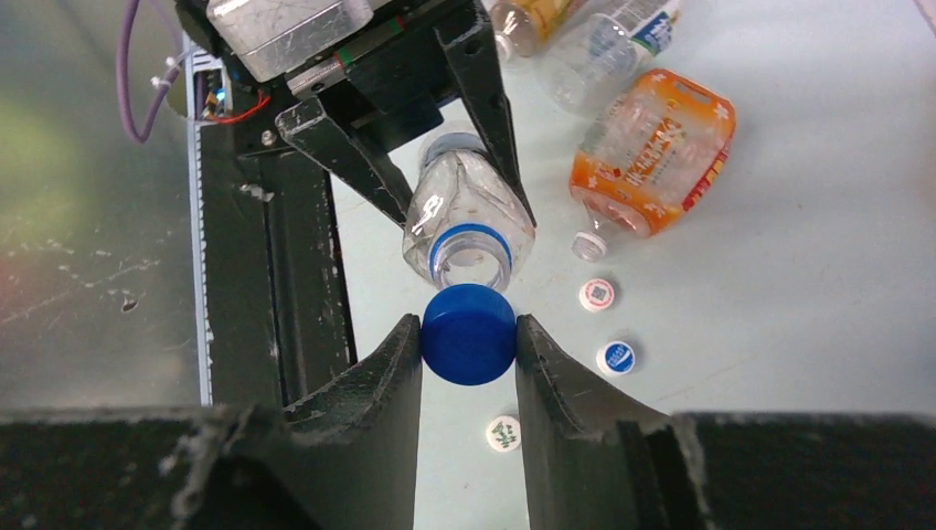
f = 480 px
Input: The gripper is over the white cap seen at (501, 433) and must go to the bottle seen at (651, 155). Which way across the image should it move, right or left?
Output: right
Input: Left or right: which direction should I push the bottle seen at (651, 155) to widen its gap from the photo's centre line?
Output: right
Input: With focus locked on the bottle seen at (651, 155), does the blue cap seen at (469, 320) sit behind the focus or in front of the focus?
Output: in front of the focus
